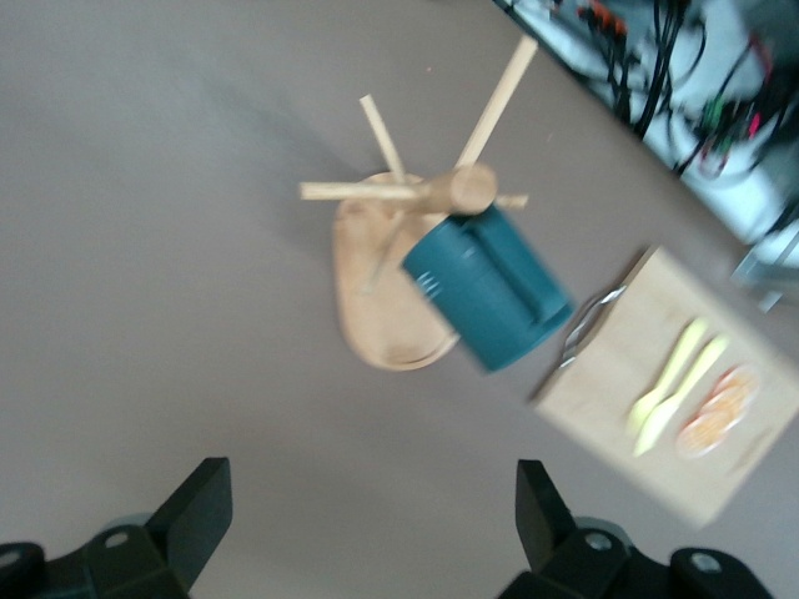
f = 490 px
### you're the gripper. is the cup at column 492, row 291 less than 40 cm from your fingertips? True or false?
true

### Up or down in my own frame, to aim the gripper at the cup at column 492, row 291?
up

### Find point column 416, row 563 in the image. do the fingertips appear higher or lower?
higher

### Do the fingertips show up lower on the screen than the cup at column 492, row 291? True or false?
true

